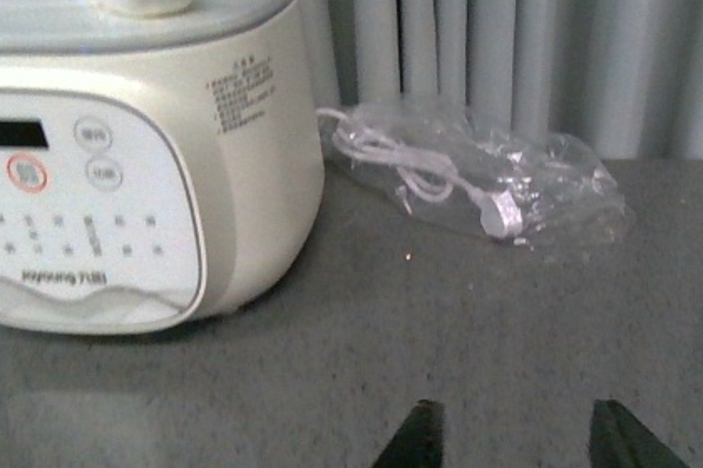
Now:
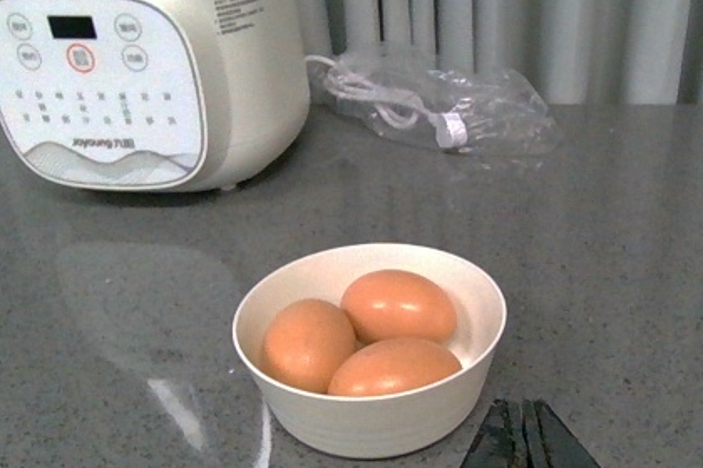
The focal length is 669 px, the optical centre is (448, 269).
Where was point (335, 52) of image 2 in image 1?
[346, 98]
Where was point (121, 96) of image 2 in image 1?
[86, 220]
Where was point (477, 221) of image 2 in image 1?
[562, 364]
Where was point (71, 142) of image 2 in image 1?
[19, 276]
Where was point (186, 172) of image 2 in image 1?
[179, 311]
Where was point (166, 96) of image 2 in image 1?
[150, 220]
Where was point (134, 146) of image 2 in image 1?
[107, 281]
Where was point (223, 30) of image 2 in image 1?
[225, 128]
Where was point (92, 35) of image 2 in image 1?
[43, 144]
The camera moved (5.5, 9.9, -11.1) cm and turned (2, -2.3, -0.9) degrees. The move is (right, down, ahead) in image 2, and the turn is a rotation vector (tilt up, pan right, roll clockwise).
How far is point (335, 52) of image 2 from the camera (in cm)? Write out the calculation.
Match in image 1: (346, 98)
Lens distortion: small
With the camera's turn undone = (346, 98) rotated by (-2, 2.3, 0.9) degrees = (377, 122)
Disparity in y = 122 − 52 = 70 px
Pixels from centre = 122 − 269 = -147 px
Depth = (focal length × move down − pixels from centre × move ahead) / disparity = (669 × 9.9 − (-147) × (-11.1)) / 70 = (6623.1 − 1631.7) / 70 = 4991.4 / 70 = 71.3 cm
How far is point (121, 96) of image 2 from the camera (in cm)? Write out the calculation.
Match in image 1: (86, 220)
Lens distortion: small
With the camera's turn undone = (86, 220) rotated by (-2, 2.3, 0.9) degrees = (121, 239)
Disparity in y = 239 − 96 = 143 px
Pixels from centre = 239 − 269 = -30 px
Depth = (focal length × move down − pixels from centre × move ahead) / disparity = (669 × 9.9 − (-30) × (-11.1)) / 143 = (6623.1 − 333) / 143 = 6290.1 / 143 = 44.0 cm
